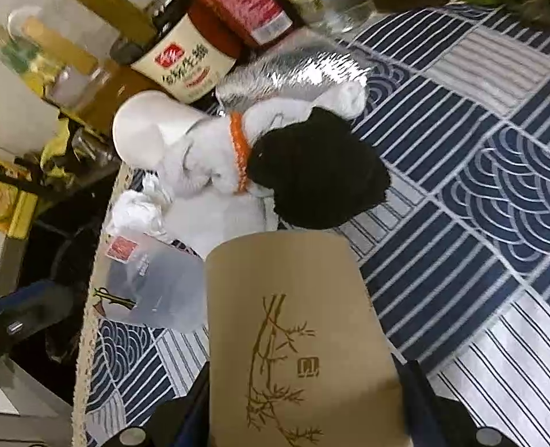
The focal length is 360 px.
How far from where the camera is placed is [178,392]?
237 millimetres

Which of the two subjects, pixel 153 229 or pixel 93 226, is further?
pixel 93 226

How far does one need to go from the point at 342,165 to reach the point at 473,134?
9.5 cm

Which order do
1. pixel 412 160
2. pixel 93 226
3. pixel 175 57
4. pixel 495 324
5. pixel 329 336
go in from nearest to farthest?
1. pixel 329 336
2. pixel 495 324
3. pixel 412 160
4. pixel 175 57
5. pixel 93 226

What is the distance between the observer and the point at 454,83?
0.675 ft

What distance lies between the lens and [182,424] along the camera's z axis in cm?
7.4

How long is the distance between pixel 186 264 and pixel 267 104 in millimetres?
131

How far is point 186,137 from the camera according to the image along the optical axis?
0.199 metres

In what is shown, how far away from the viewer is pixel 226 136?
0.196 m

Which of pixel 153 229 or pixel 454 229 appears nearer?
pixel 454 229

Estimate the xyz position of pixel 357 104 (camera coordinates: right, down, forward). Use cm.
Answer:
(4.3, -6.5, 18.0)

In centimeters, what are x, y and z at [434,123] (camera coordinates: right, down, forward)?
(9.9, -6.7, 20.4)

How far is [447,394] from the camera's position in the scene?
5.58 inches

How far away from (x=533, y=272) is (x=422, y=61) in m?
0.171

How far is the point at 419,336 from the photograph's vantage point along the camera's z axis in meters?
0.162

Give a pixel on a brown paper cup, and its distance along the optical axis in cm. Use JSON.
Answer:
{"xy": [301, 395], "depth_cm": 8.1}

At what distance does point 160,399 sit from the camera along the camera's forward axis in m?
0.245

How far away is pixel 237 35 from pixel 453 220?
273 millimetres
